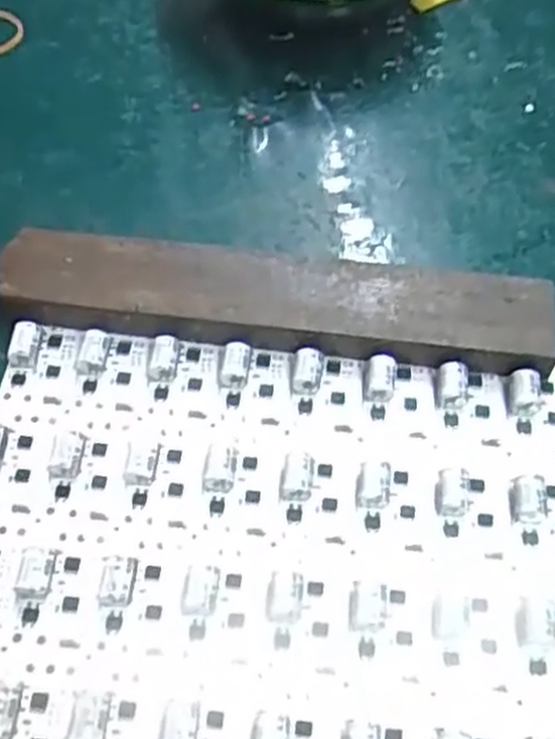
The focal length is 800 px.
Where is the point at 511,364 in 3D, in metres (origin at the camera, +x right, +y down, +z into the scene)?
(0.082, -0.002, 0.278)

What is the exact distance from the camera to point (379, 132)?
34.7cm

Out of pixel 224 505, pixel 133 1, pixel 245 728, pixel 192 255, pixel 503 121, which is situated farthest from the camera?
pixel 133 1

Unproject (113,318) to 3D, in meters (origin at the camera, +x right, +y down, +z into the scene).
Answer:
(-0.058, -0.018, 0.283)

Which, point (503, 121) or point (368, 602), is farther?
point (503, 121)

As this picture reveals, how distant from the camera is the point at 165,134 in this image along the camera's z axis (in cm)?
34.6

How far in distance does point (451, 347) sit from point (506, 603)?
0.086m

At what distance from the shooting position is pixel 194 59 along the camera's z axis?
0.371 meters

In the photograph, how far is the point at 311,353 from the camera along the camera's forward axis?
10.85 inches

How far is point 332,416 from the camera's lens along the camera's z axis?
0.276m

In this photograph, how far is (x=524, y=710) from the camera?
22.9 centimetres

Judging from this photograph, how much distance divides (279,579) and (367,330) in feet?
0.292

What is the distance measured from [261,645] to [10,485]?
0.097 m

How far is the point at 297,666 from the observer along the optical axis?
23.5 centimetres

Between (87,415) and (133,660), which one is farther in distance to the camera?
(87,415)

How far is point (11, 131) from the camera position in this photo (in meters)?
0.352

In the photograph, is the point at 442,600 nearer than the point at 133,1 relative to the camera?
Yes

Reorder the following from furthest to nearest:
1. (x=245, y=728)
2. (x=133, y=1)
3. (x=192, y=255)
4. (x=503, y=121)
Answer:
(x=133, y=1)
(x=503, y=121)
(x=192, y=255)
(x=245, y=728)

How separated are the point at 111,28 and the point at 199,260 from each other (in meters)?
0.157

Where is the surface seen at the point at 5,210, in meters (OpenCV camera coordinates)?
(-0.110, -0.064, 0.326)

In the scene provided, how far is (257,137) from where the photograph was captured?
1.117 ft

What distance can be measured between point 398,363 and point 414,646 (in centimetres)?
9.6

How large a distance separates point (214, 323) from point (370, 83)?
6.01 inches
